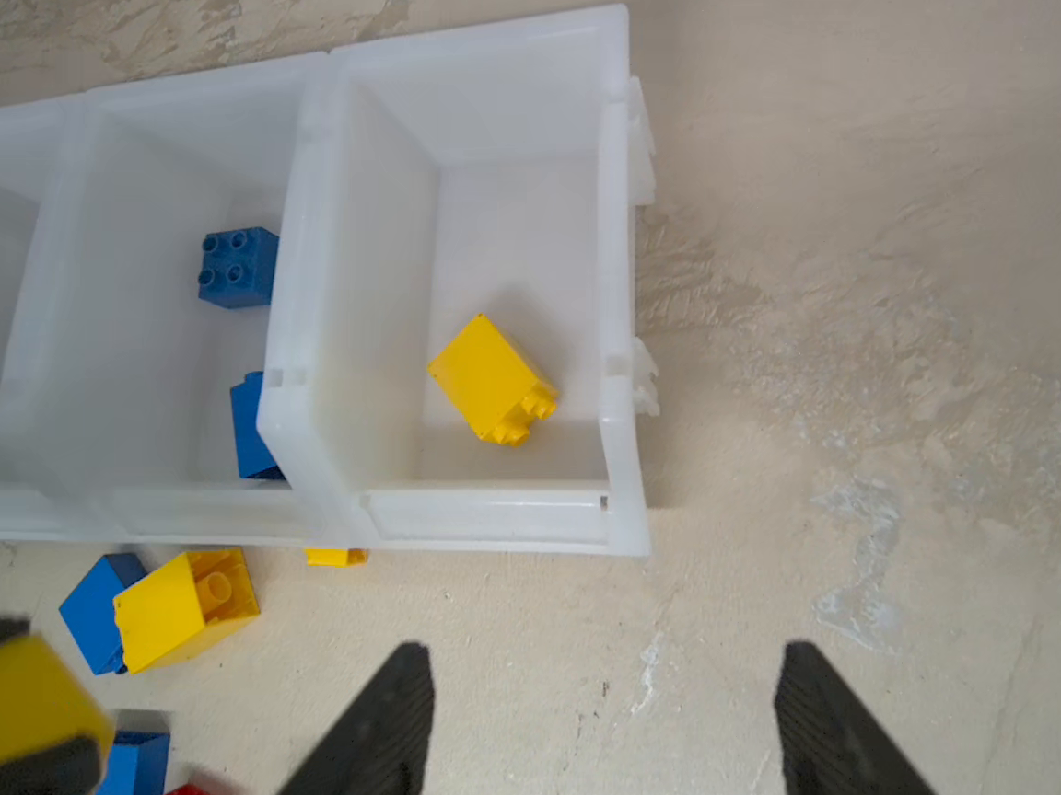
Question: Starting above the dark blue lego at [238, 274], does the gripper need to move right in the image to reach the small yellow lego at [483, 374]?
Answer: yes

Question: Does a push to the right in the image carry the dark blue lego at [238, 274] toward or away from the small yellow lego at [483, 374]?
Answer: toward

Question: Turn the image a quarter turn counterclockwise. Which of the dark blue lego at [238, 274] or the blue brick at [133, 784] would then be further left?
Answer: the dark blue lego

